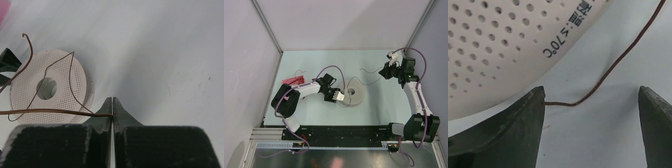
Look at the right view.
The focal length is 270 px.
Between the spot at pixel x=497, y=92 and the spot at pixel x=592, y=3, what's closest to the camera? spot at pixel x=592, y=3
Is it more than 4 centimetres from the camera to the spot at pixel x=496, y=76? yes
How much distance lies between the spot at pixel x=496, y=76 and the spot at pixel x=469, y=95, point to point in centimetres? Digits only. 1.4
